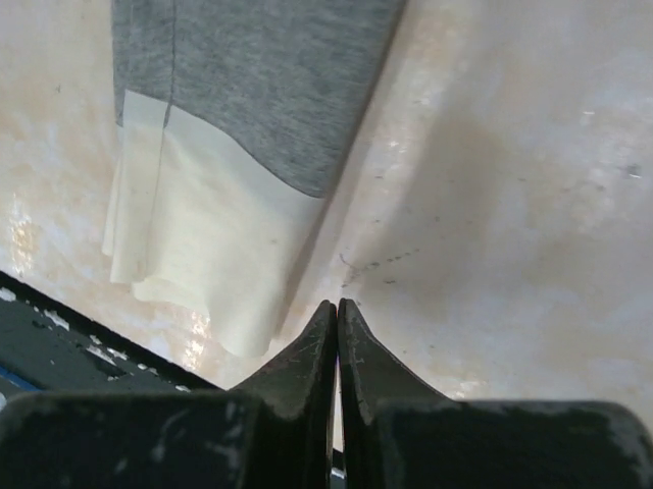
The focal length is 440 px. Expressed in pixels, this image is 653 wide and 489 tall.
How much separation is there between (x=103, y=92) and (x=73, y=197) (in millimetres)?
52

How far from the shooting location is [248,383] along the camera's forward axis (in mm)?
81

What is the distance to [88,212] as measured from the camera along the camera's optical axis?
0.191 m

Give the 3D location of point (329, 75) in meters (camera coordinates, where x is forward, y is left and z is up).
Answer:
(0.115, -0.001, 0.044)

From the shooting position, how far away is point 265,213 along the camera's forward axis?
136 mm

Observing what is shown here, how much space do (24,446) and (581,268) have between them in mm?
135

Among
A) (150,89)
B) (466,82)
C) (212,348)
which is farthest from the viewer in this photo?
(212,348)

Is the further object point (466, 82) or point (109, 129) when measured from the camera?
point (109, 129)

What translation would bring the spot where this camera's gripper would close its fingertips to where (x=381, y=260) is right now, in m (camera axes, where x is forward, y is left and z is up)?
(0.001, -0.014, 0.016)

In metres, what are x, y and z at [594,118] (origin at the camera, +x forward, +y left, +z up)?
(0.110, -0.069, 0.033)

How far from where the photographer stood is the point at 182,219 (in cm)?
15.3

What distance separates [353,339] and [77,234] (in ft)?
0.501

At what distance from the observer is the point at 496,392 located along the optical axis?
0.507 ft

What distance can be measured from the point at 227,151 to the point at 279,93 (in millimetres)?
25

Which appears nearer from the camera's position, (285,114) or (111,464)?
(111,464)

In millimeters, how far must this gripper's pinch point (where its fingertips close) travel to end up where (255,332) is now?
35

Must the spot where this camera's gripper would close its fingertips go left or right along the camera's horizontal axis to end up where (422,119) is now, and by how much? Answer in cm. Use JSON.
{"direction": "right", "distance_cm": 2.4}

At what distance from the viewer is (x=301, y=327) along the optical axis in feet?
0.576

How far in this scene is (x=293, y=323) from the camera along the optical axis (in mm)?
176

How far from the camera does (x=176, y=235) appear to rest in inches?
6.20

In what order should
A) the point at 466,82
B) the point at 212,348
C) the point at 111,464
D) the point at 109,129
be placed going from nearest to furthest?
the point at 111,464 → the point at 466,82 → the point at 109,129 → the point at 212,348

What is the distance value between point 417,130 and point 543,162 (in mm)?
36

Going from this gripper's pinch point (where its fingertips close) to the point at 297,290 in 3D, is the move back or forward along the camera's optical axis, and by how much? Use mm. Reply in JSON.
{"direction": "forward", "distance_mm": 19}

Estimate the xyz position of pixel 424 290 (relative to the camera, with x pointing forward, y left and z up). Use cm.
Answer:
(14.8, -3.3, -1.6)

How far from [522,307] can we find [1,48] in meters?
0.210

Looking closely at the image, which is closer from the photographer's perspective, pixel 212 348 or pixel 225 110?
pixel 225 110

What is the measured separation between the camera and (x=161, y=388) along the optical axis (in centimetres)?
22.1
